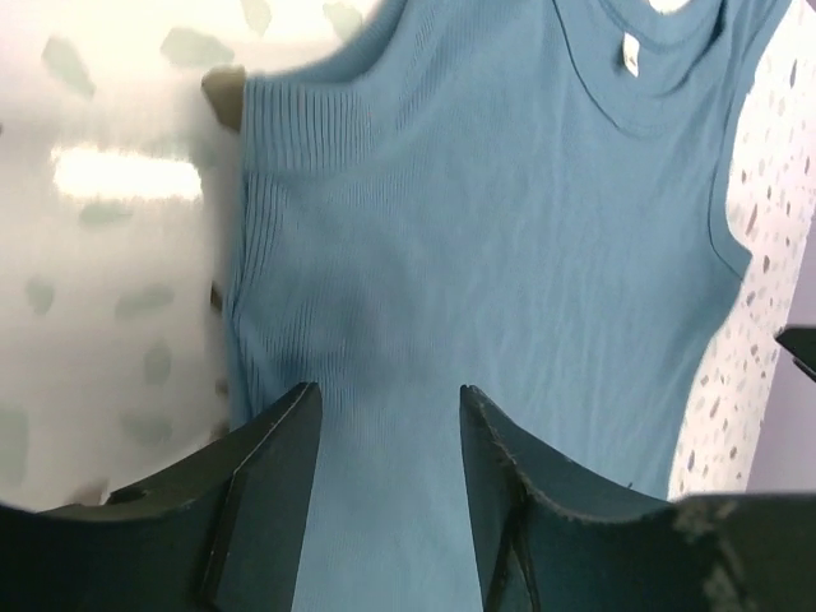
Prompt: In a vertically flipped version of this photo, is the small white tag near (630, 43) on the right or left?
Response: Right

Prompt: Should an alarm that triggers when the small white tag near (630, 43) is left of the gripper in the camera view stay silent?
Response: Yes

